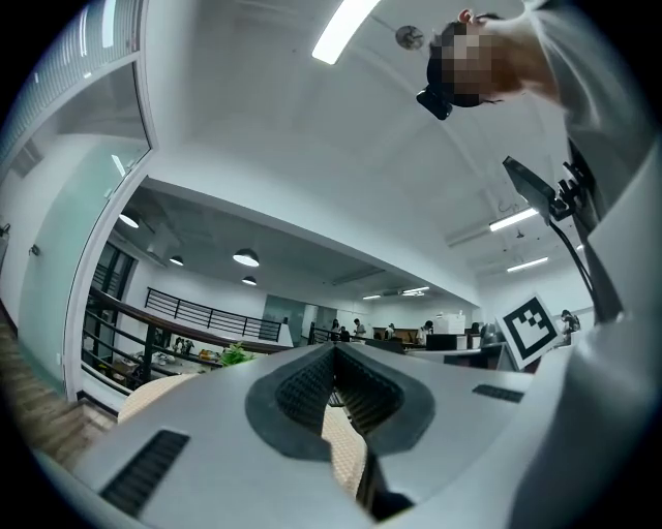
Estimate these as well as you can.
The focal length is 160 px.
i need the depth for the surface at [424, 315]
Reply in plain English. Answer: The camera is 18.9 feet from the surface at [424, 315].
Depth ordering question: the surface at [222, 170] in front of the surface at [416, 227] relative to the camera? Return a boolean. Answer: True
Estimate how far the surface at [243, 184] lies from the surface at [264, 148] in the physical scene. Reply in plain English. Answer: It's about 2.4 feet.
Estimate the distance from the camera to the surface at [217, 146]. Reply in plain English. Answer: I'd say 4.4 feet.
